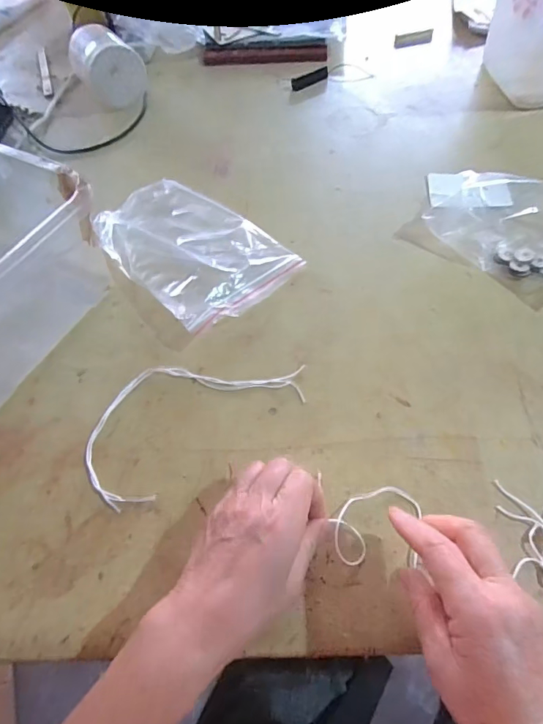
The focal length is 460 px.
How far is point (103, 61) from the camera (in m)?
0.653
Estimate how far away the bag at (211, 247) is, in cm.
50.0
